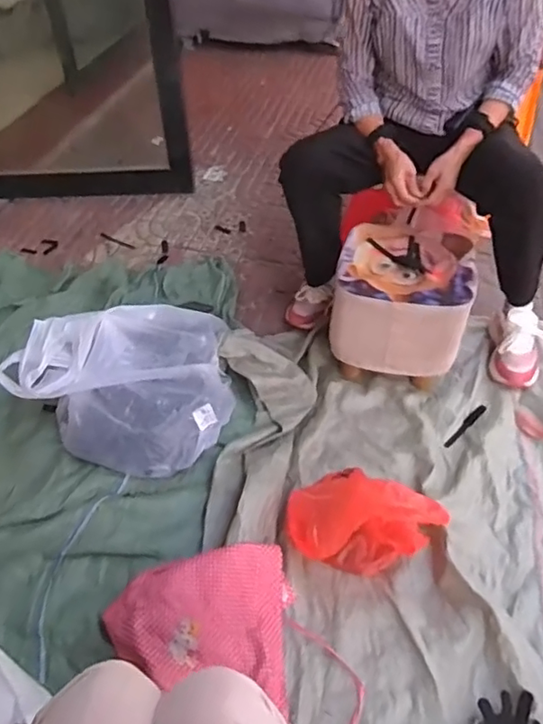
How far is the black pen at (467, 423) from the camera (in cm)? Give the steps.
Opposite edges: (484, 404), (444, 447)
True size across the line of sight: about 11.7 cm
Size in the image = sqrt((484 - 444)^2 + (447 - 404)^2) = 59 px
Focal length: about 580 px
Depth = focal length * true size / size in the image = 580 * 11.7 / 59 = 115.0 cm
